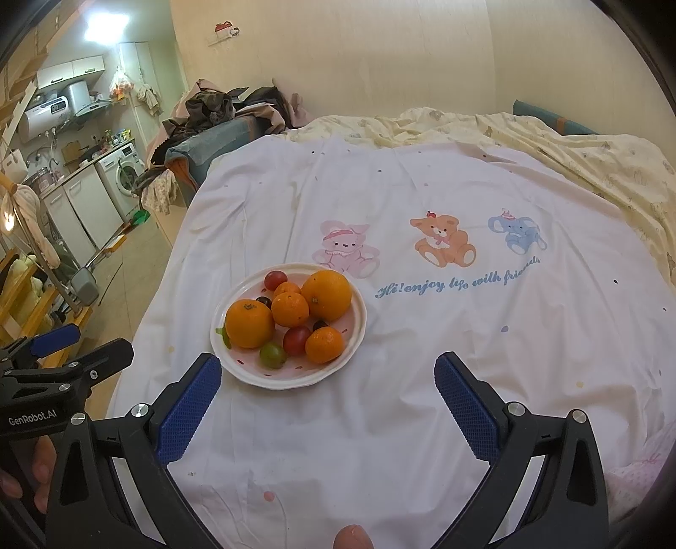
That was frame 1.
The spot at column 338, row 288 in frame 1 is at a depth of 310 mm.
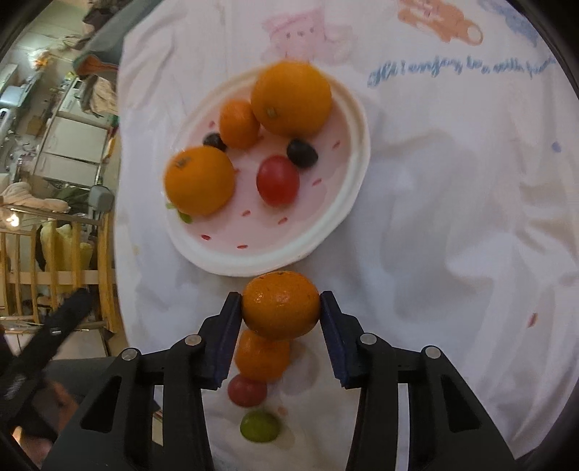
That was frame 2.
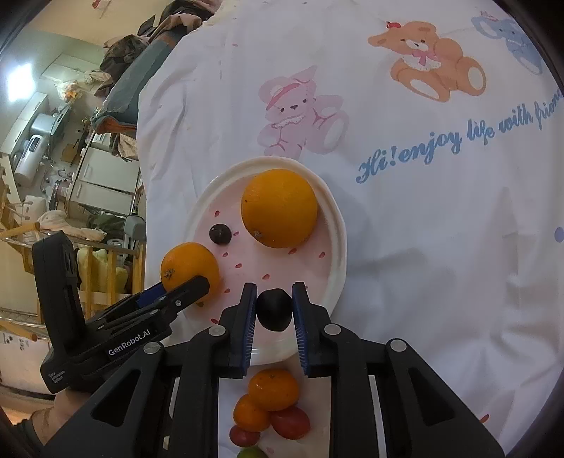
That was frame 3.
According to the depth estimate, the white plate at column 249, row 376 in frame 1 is 262 mm from the camera.
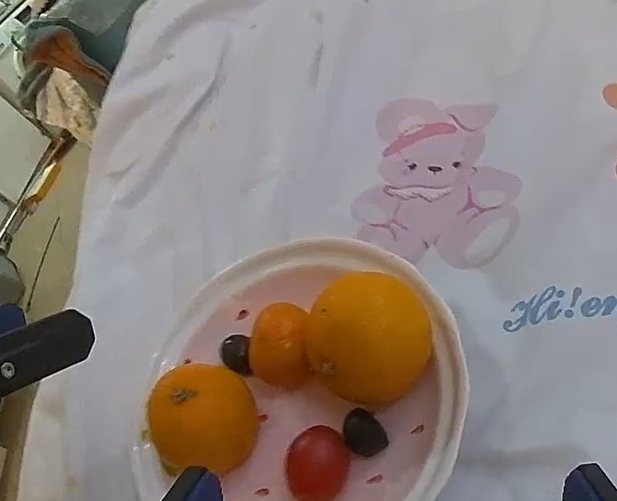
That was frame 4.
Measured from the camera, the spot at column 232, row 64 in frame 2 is 205 mm away.
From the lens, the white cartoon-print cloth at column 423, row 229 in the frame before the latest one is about 118 mm away.
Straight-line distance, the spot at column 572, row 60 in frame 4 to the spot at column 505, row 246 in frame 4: 170 mm.
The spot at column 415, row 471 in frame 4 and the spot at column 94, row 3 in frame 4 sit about 557 mm from each other.
